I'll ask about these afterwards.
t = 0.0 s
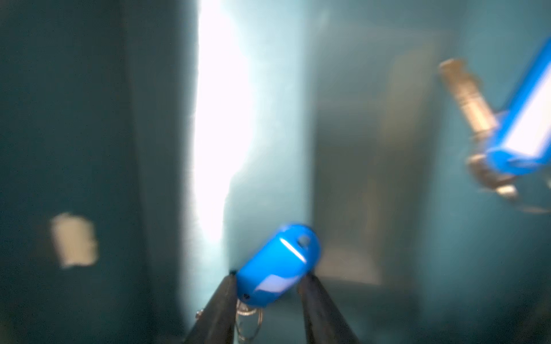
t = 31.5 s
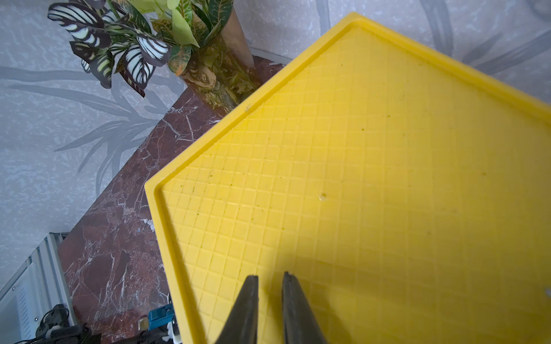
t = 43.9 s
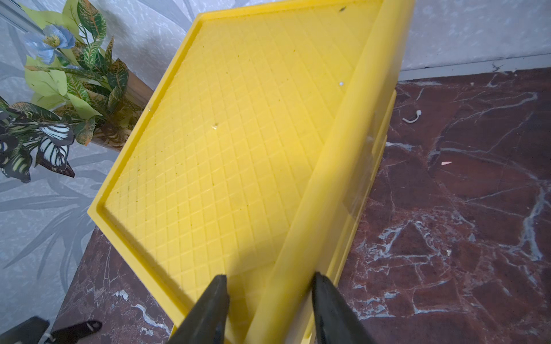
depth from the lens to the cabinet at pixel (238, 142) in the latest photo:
130 mm
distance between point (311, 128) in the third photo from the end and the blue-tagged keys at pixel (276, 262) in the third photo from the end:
53 mm
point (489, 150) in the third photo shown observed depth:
245 mm
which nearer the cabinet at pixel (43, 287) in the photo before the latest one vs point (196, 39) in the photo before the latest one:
point (196, 39) in the photo before the latest one
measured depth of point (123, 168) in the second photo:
537 mm
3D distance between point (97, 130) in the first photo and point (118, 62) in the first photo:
23 mm
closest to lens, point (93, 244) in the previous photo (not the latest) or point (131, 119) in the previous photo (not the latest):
point (93, 244) in the previous photo (not the latest)
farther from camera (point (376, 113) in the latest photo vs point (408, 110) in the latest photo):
point (408, 110) in the latest photo
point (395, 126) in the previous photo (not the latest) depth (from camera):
116 mm
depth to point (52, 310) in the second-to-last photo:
429 mm
